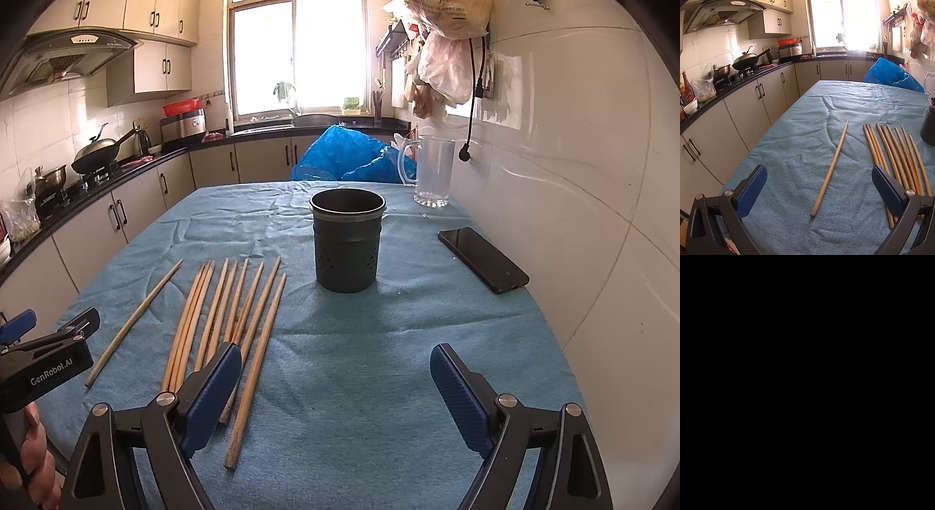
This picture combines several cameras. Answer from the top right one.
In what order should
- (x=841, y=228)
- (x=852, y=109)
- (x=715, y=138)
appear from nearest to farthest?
(x=841, y=228) < (x=852, y=109) < (x=715, y=138)

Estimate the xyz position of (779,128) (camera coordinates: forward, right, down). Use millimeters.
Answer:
(322, -73, 2)

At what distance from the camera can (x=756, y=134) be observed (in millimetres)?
1089

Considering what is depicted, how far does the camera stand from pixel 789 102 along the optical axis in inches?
62.95

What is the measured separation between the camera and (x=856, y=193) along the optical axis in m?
0.157

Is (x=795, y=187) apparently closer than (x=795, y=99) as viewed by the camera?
Yes

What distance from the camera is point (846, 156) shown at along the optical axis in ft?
0.726

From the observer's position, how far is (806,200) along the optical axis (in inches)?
6.36

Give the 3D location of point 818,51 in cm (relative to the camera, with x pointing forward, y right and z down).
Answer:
(184.7, 16.4, -131.8)

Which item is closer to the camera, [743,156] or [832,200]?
[832,200]

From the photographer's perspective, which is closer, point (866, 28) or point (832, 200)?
point (832, 200)

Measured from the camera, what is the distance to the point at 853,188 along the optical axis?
16.6cm

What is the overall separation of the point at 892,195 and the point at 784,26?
2238 millimetres

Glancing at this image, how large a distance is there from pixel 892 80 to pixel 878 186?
0.919 meters

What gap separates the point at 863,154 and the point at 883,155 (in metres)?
0.041

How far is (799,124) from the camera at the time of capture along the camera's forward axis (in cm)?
32.6

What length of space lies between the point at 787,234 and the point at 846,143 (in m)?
0.202

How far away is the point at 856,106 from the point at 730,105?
2.752 ft

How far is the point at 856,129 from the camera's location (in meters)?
0.281

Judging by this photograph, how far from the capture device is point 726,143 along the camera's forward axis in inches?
30.46

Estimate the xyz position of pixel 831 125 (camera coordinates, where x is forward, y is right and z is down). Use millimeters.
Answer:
(303, 61, -5)

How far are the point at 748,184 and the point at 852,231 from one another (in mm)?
139

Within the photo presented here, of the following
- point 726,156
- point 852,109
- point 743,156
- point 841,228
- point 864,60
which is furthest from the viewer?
point 864,60
